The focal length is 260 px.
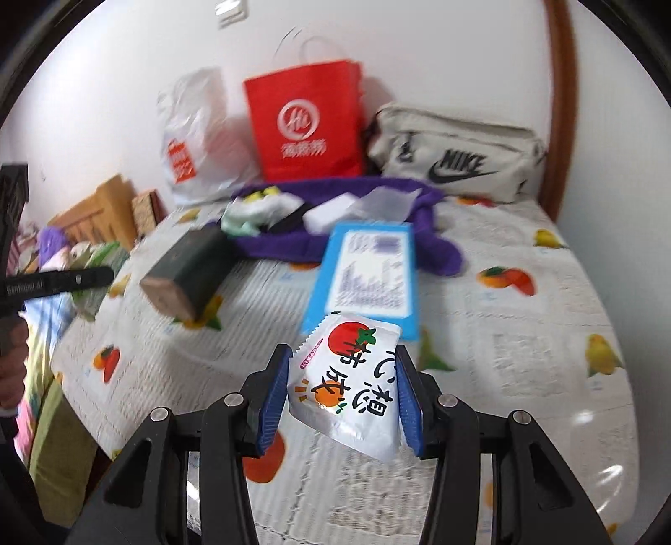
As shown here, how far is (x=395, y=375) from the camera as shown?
104 millimetres

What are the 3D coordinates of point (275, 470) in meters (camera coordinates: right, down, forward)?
(-0.051, 0.144, 0.159)

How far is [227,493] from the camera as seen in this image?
39 millimetres

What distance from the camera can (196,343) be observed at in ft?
0.839

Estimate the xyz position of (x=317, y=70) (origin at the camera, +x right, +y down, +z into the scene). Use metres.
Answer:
(-0.045, -0.408, 0.362)

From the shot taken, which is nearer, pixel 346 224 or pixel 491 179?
pixel 346 224

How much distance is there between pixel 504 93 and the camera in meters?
0.387

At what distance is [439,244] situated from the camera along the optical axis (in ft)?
0.964

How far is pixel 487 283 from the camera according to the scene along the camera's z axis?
11.07 inches

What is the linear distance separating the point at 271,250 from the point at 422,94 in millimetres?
494

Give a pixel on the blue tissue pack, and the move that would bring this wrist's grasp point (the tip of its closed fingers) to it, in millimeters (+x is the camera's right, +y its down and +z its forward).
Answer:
(369, 273), offset (24, -47, 97)

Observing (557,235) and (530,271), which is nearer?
(530,271)

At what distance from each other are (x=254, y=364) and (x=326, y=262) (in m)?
0.123

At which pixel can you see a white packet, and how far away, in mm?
(348, 386), 102 mm

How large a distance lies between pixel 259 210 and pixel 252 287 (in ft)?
0.390

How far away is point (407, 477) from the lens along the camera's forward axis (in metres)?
0.148

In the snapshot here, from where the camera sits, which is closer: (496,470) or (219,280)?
(496,470)

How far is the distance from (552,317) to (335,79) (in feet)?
1.700

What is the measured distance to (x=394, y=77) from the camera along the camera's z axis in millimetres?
436
